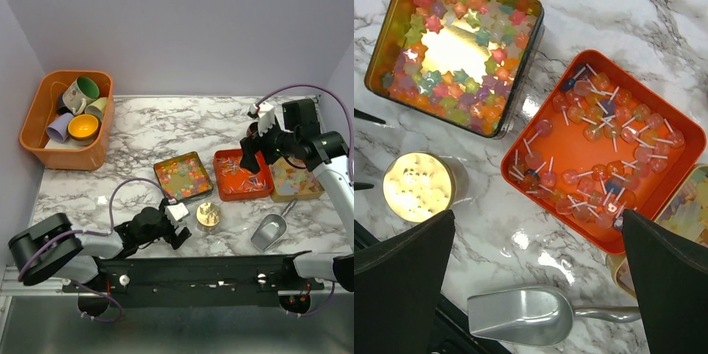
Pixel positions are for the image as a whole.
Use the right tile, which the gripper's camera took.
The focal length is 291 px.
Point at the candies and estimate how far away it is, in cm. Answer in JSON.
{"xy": [477, 118], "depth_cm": 37.6}
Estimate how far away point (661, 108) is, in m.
0.356
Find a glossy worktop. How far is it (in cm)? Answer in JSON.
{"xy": [488, 250], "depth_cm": 40.4}
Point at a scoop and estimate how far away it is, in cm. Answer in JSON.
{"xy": [525, 315], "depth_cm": 40.8}
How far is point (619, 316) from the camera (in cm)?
35.6
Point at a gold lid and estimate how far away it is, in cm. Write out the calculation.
Position in the image: (418, 187)
Opposite edges: (387, 202), (447, 169)
Size in the image = √((447 - 387)² + (202 - 169)²) = 68 px
Physical size ≈ 8.1 cm
Distance = focal length × physical size / size in the image = 291 × 8.1 / 68 = 34.7 cm
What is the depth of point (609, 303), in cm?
40.4
